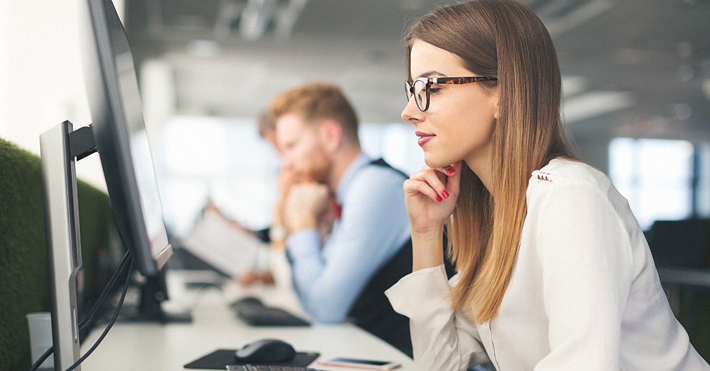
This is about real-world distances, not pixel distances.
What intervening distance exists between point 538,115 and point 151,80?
24.8 ft

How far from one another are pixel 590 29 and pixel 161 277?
6.11 meters

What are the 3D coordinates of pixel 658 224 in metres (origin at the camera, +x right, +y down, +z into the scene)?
(1.73, 0.22, 3.33)

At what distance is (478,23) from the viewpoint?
1.02 meters

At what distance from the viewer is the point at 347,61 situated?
8.03 metres

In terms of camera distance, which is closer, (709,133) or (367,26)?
(367,26)

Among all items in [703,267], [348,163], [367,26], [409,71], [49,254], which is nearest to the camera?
[49,254]

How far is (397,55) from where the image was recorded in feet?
25.4

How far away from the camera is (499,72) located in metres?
1.00

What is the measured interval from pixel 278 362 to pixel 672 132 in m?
13.1

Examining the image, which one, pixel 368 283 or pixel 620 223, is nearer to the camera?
pixel 620 223

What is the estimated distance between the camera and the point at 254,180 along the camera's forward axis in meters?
12.2

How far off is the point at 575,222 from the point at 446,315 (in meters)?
0.50

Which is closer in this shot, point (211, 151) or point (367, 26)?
point (367, 26)

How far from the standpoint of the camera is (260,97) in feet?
33.1

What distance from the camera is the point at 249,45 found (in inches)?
297

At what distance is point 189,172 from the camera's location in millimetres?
11508

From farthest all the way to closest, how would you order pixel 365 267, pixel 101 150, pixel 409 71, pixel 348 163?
pixel 348 163 → pixel 365 267 → pixel 409 71 → pixel 101 150

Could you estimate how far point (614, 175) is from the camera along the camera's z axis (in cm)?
1329

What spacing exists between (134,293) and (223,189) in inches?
393

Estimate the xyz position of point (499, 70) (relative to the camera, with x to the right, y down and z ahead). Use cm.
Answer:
(25, -20, 100)

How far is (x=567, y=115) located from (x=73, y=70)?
10669 mm

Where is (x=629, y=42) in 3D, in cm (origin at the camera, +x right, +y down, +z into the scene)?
(336, -175, 717)
